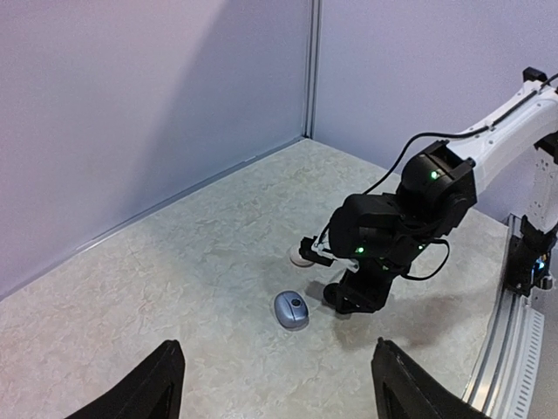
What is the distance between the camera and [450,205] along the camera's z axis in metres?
0.27

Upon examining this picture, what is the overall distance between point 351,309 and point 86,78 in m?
0.61

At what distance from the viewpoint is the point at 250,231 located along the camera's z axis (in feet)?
2.01

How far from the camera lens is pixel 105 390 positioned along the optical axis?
1.053 ft

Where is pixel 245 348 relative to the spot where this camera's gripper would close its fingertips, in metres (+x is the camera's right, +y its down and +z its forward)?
(-0.046, 0.158, 0.310)

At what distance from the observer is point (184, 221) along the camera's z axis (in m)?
0.63

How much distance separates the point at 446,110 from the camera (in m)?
0.69

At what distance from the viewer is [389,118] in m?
0.83

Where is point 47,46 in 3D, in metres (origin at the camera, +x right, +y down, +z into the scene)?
(-0.395, -0.274, 0.355)

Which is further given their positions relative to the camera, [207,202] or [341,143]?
[341,143]

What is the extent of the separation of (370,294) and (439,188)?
174 mm

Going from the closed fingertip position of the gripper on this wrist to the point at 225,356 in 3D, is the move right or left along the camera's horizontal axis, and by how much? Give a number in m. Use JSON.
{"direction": "left", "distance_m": 0.075}

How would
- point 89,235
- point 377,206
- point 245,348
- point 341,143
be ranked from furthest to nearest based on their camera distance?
point 341,143, point 89,235, point 245,348, point 377,206

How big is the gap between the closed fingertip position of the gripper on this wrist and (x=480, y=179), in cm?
29.5

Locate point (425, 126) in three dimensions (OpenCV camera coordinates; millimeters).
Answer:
(425, -227, 759)

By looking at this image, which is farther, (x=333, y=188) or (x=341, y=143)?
(x=341, y=143)

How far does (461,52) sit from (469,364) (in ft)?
2.31

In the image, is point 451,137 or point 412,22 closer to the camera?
point 451,137

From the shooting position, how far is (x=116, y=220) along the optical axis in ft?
2.03

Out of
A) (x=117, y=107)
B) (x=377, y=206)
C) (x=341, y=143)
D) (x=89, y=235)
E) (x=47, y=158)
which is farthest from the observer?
(x=341, y=143)

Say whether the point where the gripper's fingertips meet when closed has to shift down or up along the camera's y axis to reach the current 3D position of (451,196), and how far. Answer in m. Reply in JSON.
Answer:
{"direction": "up", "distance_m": 0.061}

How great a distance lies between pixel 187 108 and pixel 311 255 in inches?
18.11

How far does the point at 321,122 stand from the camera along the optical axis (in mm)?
1015

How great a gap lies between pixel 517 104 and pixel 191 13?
62.5cm

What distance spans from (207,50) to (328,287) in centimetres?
57.2

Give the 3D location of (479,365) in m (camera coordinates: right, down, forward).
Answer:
(0.326, 0.256, 0.352)

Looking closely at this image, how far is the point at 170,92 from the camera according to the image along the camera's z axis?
0.60m
